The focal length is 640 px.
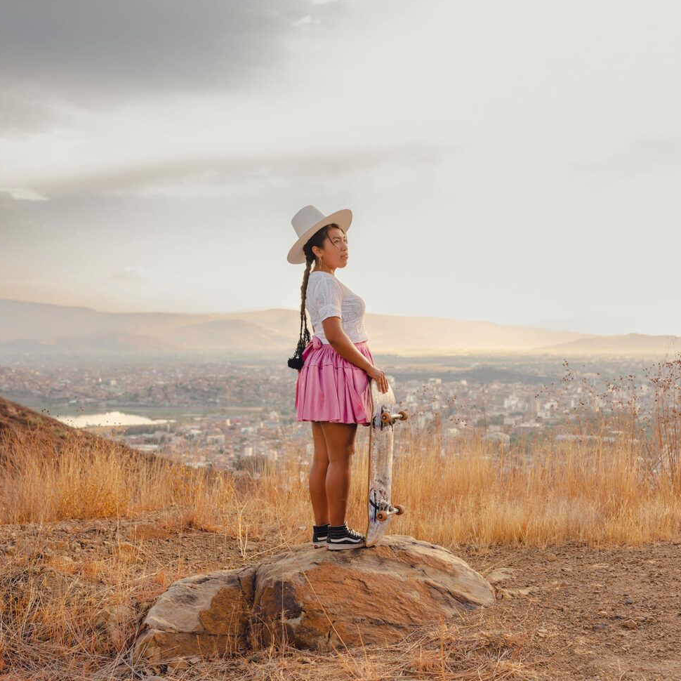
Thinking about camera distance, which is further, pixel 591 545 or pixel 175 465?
pixel 175 465

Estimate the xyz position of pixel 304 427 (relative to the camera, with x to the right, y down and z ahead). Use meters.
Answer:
(-0.45, 1.08, 7.88)

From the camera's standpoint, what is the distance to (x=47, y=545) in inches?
213

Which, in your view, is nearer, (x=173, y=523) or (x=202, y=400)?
(x=173, y=523)

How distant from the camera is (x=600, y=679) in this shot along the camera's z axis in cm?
311

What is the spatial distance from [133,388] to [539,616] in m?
25.2

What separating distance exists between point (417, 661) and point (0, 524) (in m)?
4.97

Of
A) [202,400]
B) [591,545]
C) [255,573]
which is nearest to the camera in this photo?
[255,573]

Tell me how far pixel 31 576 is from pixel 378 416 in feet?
9.12

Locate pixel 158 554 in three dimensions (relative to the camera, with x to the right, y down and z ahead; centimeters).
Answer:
(-158, 185, 550)

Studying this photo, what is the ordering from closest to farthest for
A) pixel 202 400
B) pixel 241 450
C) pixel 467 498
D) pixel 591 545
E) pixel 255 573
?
pixel 255 573, pixel 591 545, pixel 467 498, pixel 241 450, pixel 202 400

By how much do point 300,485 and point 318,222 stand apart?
13.8 feet

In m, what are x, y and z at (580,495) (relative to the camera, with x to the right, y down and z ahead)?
(2.61, 1.68, 6.88)

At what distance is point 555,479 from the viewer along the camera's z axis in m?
7.24

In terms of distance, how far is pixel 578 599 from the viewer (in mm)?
4196

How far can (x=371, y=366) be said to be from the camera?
12.8 ft

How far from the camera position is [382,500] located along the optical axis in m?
3.94

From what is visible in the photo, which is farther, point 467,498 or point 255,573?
point 467,498

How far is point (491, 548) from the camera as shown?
18.9 feet

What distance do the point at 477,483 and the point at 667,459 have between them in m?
2.22

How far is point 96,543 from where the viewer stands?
5.63 meters

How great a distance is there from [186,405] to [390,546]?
66.3 ft

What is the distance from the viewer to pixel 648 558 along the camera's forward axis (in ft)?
16.7
